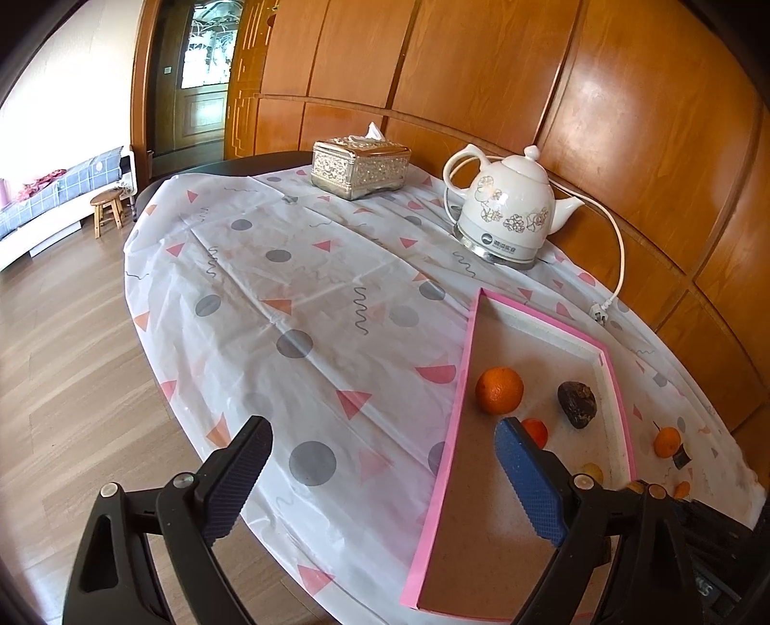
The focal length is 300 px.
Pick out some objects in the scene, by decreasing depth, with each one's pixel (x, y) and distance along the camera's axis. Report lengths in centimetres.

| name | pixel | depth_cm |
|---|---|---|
| silver tissue box | [351, 167] | 44.4 |
| white power plug | [596, 311] | 37.4 |
| white ceramic electric kettle | [509, 210] | 37.2 |
| dark dried fruit | [576, 399] | 22.5 |
| orange fruit | [499, 390] | 20.6 |
| orange fruit | [536, 429] | 19.4 |
| pink cardboard tray | [478, 555] | 14.3 |

